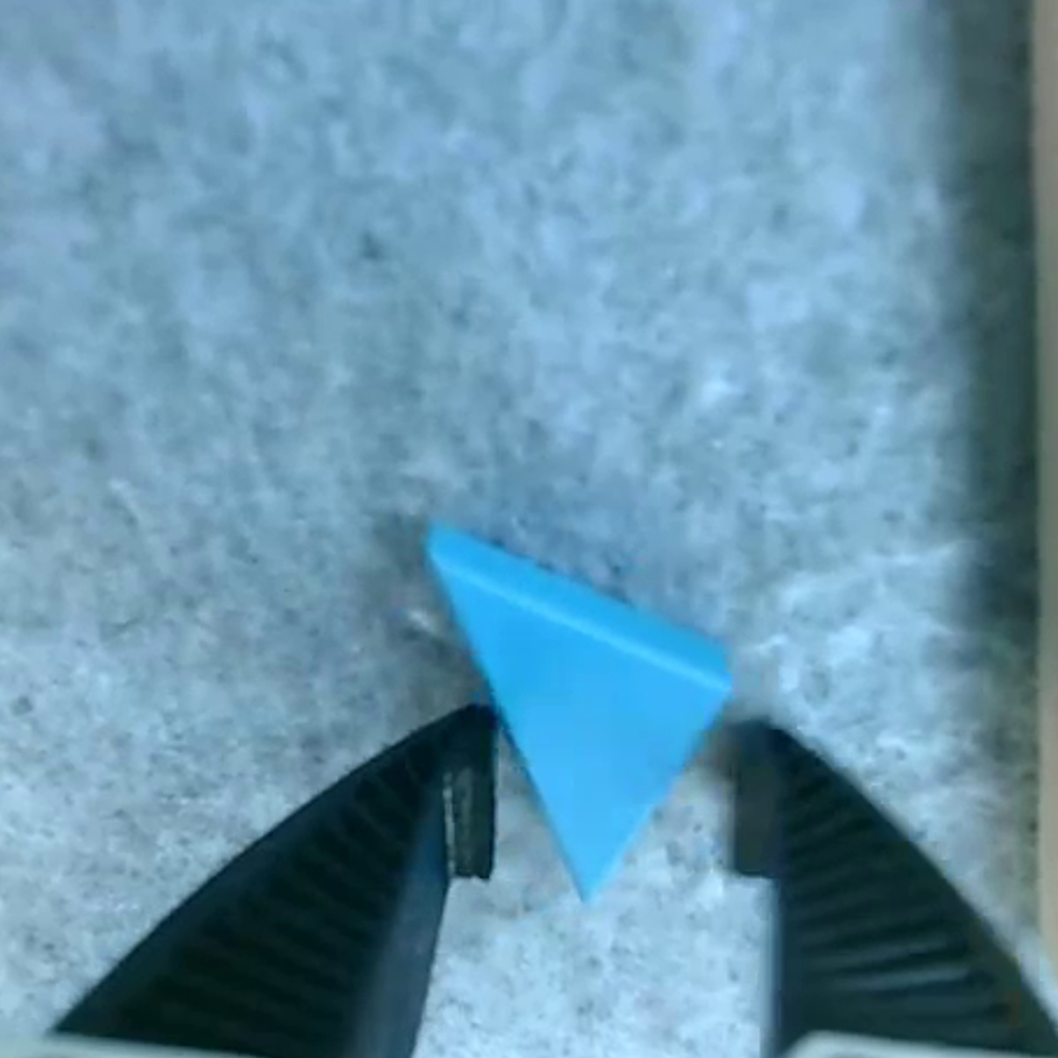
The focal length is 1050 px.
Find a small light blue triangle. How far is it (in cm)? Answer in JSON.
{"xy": [583, 686], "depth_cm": 10.6}
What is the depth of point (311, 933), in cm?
8.7
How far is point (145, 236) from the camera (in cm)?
9.7
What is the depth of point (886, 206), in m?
0.092
